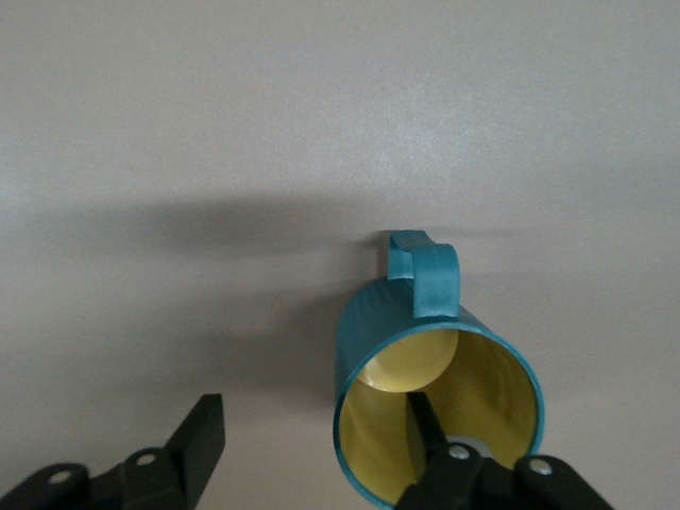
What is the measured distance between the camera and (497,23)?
0.215 metres

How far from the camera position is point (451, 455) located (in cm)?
10.9

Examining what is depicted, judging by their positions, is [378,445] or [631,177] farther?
[631,177]

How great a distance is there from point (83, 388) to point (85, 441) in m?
0.036

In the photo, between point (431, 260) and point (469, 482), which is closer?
point (469, 482)

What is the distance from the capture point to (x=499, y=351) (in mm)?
179

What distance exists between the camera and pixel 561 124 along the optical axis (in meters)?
0.225

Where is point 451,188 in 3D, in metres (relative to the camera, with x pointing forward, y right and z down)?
(0.230, 0.061, -0.038)

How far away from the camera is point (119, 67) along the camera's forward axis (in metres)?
0.214

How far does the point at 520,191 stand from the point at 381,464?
16.2 centimetres

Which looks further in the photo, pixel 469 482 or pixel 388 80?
pixel 388 80

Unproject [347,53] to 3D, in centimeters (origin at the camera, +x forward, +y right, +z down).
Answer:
(21.6, 0.3, -10.7)

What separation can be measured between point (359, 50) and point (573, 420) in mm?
258

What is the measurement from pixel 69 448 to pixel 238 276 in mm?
157

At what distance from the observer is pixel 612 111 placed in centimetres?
22.4

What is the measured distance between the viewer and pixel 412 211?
232mm

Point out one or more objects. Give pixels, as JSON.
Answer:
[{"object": "cup", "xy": [436, 393]}]

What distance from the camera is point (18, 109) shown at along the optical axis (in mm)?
217
